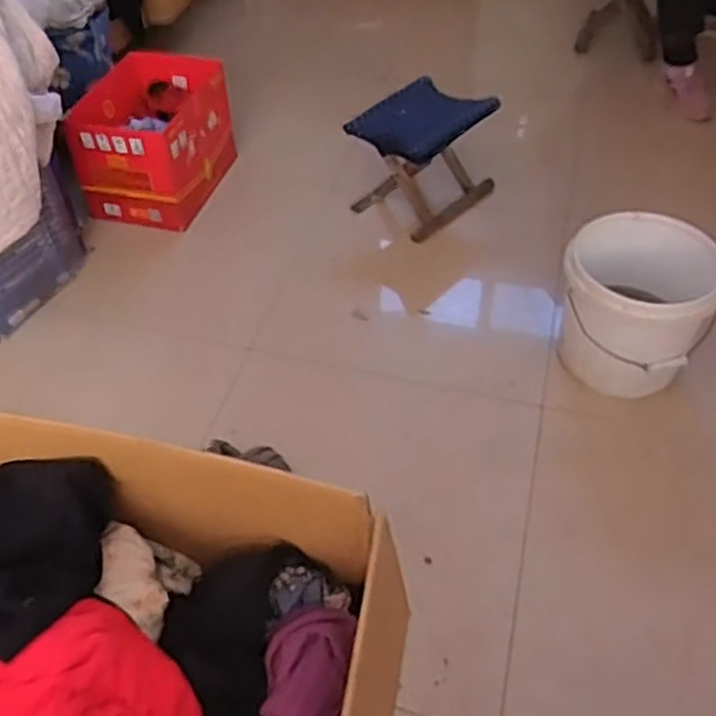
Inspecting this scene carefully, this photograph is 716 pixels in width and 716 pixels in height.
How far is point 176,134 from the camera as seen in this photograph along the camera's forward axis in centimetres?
158.4

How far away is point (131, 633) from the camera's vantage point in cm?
50.9

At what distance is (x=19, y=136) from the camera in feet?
4.33

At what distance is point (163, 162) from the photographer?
5.226 feet

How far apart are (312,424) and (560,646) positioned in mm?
536

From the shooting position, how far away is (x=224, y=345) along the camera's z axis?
1.58m

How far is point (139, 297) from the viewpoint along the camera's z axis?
65.04 inches

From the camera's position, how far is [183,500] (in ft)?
1.90

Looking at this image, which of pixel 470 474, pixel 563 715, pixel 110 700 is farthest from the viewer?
pixel 470 474

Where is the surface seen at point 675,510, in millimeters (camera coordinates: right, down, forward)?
(508, 242, 1276)

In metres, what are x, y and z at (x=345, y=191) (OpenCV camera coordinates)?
(-0.030, -0.400, 1.794)

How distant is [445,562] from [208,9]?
2.04 m

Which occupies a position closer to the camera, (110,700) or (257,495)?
(110,700)

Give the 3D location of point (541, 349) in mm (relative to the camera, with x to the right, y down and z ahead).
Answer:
(348, -18, 1480)

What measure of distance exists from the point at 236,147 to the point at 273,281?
1.493 ft

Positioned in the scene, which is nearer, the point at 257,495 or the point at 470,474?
the point at 257,495

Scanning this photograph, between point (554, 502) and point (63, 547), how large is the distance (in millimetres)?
910

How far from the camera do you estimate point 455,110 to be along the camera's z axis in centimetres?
160.5

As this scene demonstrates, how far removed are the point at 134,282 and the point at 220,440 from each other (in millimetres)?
523

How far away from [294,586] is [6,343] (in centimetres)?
119.0

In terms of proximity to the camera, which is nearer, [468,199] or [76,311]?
[76,311]

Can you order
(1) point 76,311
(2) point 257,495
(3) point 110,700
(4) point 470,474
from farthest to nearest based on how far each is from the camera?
1. (1) point 76,311
2. (4) point 470,474
3. (2) point 257,495
4. (3) point 110,700

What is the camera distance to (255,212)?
1.76 meters
